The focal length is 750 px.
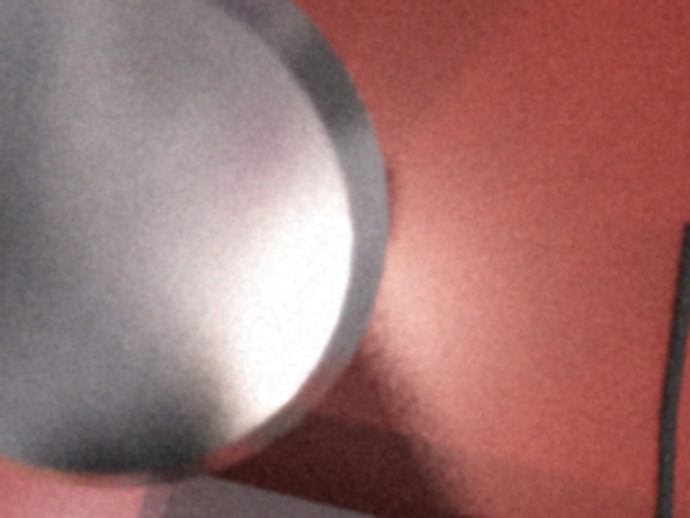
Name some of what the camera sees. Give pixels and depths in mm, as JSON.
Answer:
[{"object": "can", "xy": [93, 199], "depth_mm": 61}]

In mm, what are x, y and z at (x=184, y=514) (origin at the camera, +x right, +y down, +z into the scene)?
(-43, 69, 197)

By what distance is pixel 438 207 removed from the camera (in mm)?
203

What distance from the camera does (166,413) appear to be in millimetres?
67

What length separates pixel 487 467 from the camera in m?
0.23

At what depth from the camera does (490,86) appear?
0.642 ft

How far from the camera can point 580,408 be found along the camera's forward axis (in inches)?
8.77

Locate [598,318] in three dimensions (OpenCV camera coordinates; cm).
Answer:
(6.9, 1.6, 21.6)

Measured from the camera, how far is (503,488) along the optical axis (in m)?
0.23

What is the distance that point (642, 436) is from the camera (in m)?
0.23

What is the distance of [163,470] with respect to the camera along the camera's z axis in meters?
0.07
